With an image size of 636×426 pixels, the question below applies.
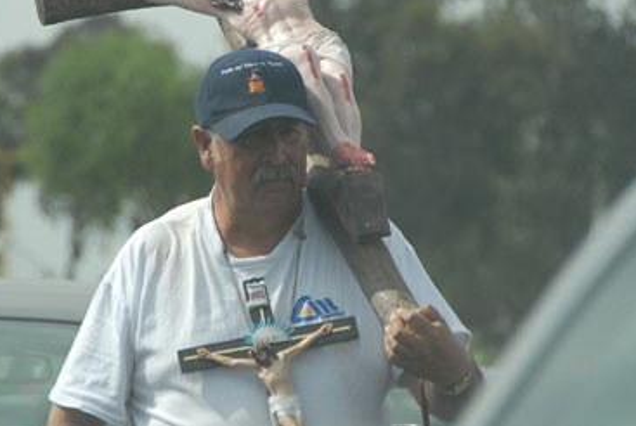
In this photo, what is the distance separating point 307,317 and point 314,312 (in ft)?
0.10

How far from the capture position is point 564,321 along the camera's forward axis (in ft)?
11.3

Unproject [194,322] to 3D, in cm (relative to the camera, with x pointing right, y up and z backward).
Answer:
(-25, -22, -763)

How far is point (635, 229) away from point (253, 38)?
19.2 ft

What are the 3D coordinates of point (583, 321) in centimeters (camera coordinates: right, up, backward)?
(24, -10, -348)

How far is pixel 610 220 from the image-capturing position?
3499 mm

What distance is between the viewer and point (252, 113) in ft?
25.5

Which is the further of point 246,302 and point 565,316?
point 246,302

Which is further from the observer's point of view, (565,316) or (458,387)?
(458,387)

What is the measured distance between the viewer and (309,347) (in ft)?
24.5

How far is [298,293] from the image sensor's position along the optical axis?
25.3 ft

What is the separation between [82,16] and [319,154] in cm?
131

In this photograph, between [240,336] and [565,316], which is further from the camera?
[240,336]

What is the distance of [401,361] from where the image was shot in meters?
7.36

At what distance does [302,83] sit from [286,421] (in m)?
0.99

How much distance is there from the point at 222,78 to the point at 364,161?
53 centimetres

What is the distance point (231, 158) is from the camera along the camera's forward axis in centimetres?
783

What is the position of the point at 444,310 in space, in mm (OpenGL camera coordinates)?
(265, -205, -8013)

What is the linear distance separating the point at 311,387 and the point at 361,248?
426 millimetres

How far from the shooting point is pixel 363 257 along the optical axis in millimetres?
7745

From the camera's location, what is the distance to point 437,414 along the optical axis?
7.72 m
